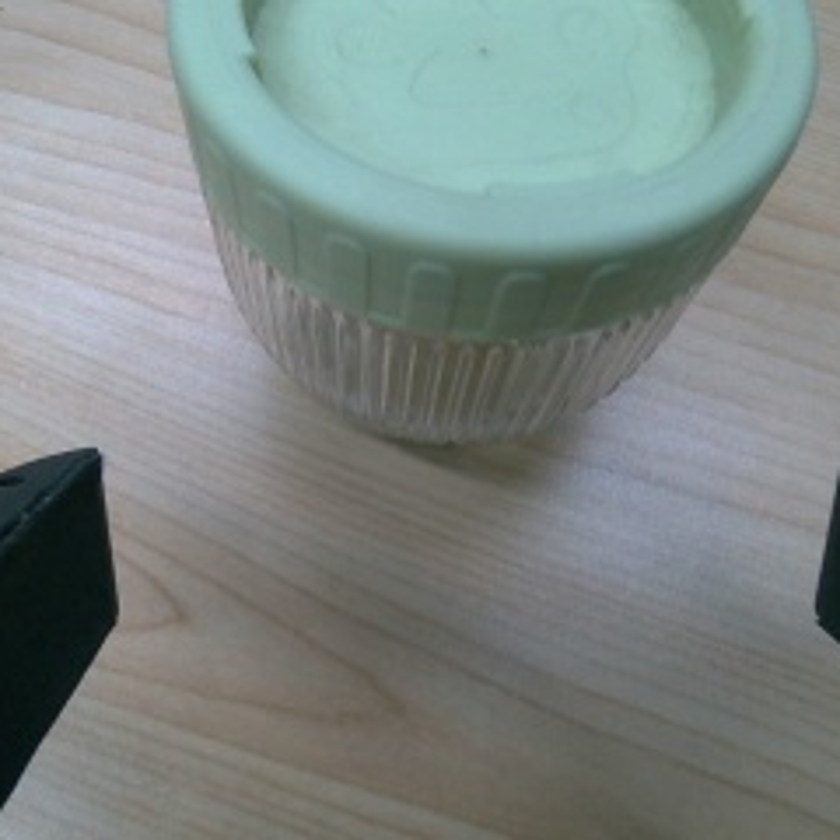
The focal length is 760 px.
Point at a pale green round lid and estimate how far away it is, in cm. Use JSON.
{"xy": [488, 236], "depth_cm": 7.6}
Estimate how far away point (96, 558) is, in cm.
8.4
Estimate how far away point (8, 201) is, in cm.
16.7
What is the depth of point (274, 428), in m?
0.147
